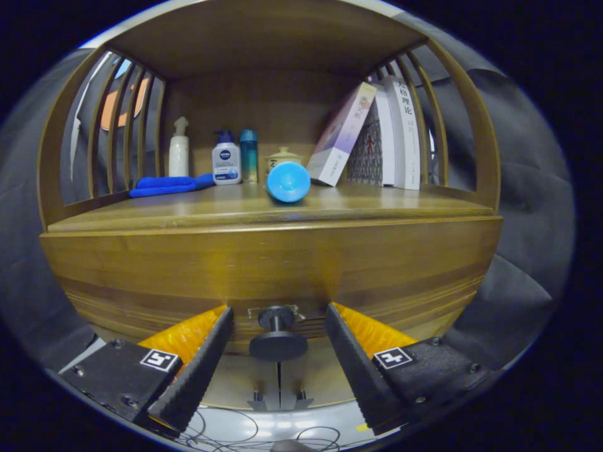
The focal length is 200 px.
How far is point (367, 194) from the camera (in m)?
0.201
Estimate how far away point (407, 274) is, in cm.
13.6
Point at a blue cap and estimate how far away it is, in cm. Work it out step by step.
Location: (287, 179)
Edge pixels: (269, 172), (307, 191)
Apparent size = √((307 - 269)² + (191 - 172)²) = 42 px
Physical size ≈ 3.1 cm
Distance from the camera = focal length · physical size / apparent size = 200 · 3.1 / 42 = 14.8 cm
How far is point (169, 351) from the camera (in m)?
0.072
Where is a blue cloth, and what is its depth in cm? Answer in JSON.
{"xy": [154, 186], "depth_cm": 30.5}
